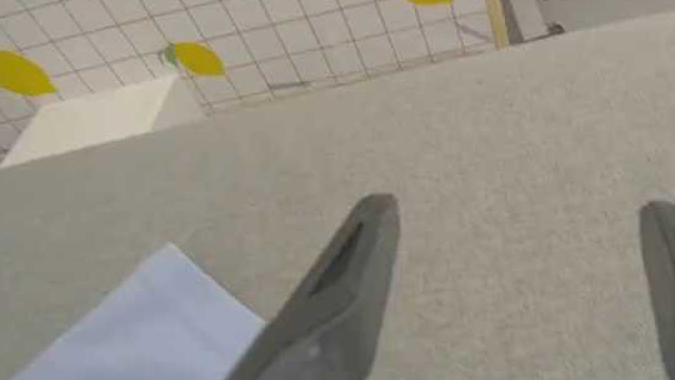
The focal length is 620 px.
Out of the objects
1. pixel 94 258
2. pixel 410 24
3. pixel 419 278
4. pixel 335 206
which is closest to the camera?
pixel 419 278

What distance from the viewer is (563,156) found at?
0.271 metres

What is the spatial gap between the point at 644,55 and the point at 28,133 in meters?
0.906

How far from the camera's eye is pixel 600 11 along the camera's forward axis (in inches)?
38.20

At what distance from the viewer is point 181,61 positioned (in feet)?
3.118

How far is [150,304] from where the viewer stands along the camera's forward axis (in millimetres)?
296

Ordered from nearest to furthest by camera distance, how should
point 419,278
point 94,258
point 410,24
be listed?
point 419,278, point 94,258, point 410,24

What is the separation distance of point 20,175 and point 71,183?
52 millimetres

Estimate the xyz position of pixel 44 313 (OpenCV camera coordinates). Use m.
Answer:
(-0.127, 0.055, 0.319)

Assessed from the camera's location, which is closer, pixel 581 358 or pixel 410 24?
pixel 581 358

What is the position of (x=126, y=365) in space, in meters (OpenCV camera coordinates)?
(-0.079, 0.069, 0.274)

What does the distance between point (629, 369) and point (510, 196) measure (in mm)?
95

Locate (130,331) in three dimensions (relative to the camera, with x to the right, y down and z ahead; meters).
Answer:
(-0.082, 0.058, 0.287)

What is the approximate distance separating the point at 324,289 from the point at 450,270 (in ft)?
0.534

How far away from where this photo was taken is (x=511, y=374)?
20.6 centimetres

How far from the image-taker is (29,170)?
0.440 m

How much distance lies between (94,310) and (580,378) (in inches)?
8.35

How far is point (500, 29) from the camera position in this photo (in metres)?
0.845

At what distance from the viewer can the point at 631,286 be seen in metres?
0.211

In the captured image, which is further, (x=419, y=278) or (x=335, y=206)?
(x=335, y=206)

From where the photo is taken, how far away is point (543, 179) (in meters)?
0.266
